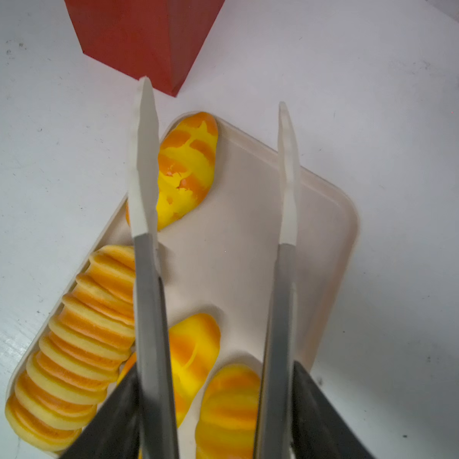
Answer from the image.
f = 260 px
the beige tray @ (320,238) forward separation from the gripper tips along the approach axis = 0.180 m.
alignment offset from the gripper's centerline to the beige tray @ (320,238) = 0.113 m to the right / 0.044 m down.
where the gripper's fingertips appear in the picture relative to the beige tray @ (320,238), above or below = Below.
